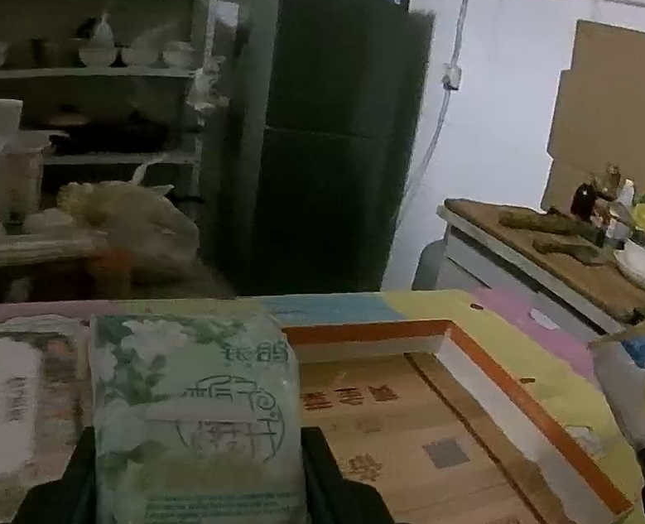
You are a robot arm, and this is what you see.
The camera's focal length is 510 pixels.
closest between pixel 9,454 and pixel 566,310:
pixel 9,454
distance camera to pixel 238,34:
2.04 meters
pixel 462,226 camera depth:
1.23 meters
pixel 386,257 depth estimate:
2.41 meters
